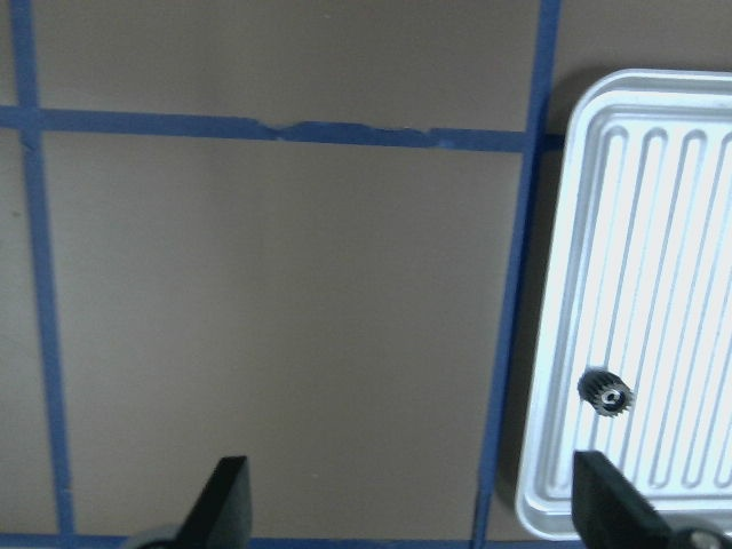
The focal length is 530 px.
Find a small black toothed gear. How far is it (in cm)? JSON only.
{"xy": [601, 388], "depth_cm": 29.7}
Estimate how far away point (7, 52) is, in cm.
24.0
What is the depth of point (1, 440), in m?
0.293
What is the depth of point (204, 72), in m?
0.248
